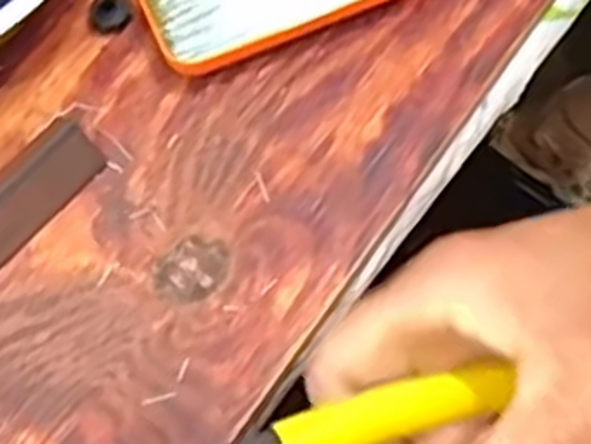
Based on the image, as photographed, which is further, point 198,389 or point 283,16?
point 283,16

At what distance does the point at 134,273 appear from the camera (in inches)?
17.75

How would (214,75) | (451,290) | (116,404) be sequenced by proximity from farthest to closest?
(214,75) > (116,404) > (451,290)

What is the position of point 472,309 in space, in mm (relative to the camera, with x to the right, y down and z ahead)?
(44, 22, 267)

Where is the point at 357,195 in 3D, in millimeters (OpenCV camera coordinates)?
(28, -12, 470)

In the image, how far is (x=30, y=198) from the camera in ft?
1.49

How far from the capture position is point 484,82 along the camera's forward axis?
48.6 centimetres

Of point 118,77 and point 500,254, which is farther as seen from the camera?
point 118,77

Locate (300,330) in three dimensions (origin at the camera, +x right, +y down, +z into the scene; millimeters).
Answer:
(2, 46, 447)

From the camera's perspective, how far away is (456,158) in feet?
1.65

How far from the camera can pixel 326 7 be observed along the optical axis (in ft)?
1.66

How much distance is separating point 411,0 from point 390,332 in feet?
0.88

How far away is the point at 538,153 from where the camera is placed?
1264 mm

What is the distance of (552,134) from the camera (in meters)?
1.22

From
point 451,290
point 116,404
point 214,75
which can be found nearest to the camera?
point 451,290

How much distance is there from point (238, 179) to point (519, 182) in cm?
77.8

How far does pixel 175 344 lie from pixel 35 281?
2.71 inches

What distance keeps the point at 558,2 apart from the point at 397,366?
0.31 m

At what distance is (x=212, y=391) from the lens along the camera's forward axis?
43.2 centimetres

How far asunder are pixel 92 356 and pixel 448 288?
0.21m

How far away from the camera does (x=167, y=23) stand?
1.630 ft

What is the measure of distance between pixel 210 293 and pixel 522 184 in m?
0.81

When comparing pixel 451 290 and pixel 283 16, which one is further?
pixel 283 16
